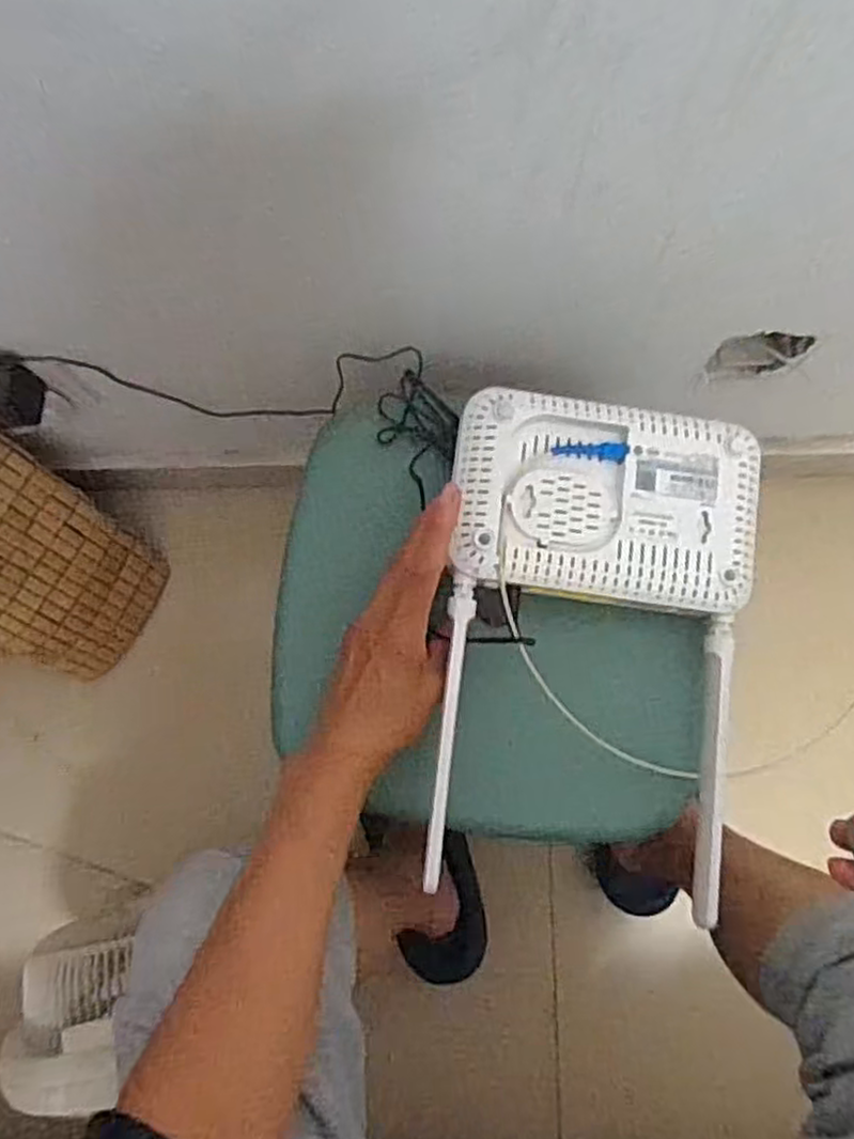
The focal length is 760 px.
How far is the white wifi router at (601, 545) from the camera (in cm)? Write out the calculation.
Endpoints: (485, 387), (431, 892)
True size ≈ 29.7 cm
Size in pixels = √((485 - 431)² + (892 - 387)²) = 508 px
Distance = focal length · true size / size in pixels = 760 · 29.7 / 508 = 44.4 cm
